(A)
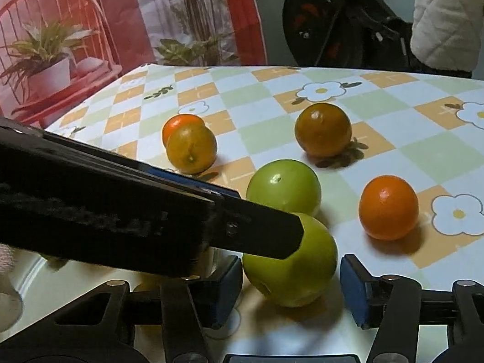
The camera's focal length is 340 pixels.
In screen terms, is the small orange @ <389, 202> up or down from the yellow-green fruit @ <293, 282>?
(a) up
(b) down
(a)
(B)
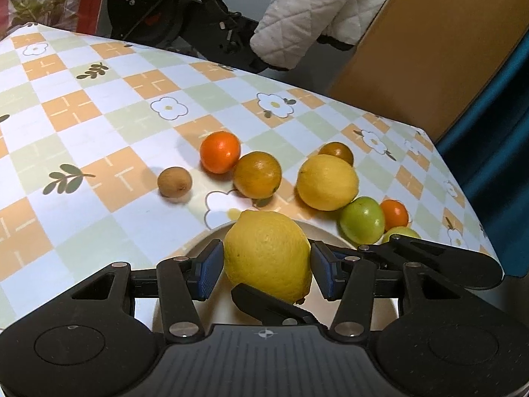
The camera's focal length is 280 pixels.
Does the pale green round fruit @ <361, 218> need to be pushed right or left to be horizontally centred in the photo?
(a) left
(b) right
(a)
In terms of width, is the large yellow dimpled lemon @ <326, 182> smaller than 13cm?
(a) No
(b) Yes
(b)
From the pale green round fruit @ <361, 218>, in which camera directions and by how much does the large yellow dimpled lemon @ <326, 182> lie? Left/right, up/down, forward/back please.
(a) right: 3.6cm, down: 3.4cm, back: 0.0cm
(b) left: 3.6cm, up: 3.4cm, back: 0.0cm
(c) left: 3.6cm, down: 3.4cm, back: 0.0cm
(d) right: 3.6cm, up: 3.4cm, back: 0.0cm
(b)
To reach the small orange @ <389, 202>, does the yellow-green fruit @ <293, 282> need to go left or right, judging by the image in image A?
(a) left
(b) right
(b)
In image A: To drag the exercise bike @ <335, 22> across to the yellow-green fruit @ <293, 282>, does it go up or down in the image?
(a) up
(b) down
(b)
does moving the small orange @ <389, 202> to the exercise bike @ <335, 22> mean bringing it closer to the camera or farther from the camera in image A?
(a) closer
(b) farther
(b)
